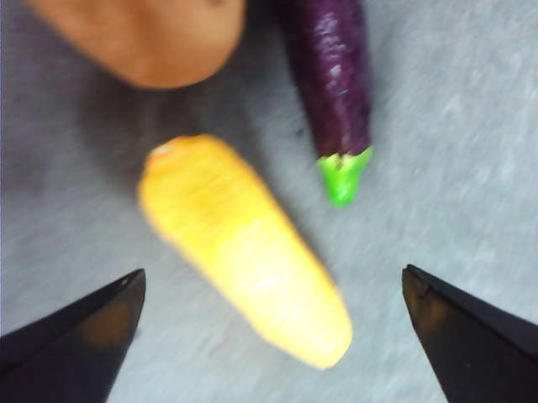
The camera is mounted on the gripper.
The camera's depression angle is 69 deg.
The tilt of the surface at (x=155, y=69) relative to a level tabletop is 55 deg.
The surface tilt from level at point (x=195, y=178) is 21 deg.
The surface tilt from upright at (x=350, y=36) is 81 deg.
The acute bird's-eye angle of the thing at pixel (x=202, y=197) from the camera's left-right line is 50 deg.
